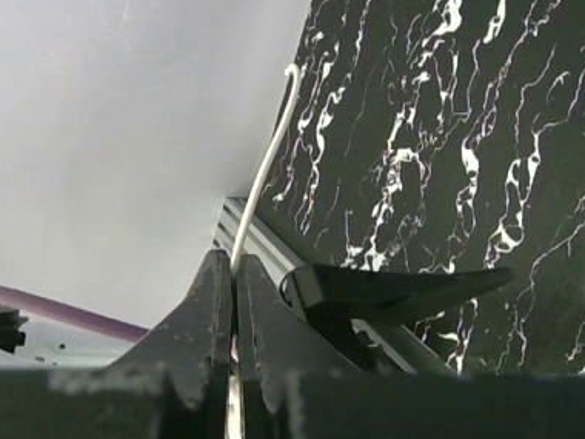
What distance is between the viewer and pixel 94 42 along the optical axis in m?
0.709

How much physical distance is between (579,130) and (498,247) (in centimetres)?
11.5

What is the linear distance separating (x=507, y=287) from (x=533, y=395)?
508mm

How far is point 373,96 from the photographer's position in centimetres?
65.4

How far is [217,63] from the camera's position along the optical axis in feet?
2.637

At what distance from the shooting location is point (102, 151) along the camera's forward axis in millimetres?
781

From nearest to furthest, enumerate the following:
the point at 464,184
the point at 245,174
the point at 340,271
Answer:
1. the point at 340,271
2. the point at 464,184
3. the point at 245,174

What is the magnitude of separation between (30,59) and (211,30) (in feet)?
0.767

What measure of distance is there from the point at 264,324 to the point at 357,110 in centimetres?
60.4

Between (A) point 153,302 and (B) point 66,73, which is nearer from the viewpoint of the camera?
(B) point 66,73

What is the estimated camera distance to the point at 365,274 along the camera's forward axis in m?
0.323

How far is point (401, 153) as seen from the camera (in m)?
0.619

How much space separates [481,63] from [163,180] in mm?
474

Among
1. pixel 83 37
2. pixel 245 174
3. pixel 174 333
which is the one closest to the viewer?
pixel 174 333

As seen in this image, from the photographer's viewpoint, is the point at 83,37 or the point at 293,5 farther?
the point at 293,5

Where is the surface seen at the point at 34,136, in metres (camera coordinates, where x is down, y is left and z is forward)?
(-0.104, 0.324, 0.727)

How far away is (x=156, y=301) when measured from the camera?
0.946 metres

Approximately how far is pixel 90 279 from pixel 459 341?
0.543 m

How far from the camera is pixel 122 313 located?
0.926 m

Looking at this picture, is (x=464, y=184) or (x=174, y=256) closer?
(x=464, y=184)

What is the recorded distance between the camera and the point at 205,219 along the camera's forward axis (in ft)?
3.015

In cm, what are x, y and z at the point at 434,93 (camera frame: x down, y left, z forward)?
(-12.2, -13.5, 58.4)

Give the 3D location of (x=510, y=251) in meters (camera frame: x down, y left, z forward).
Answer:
(0.026, -0.178, 0.514)
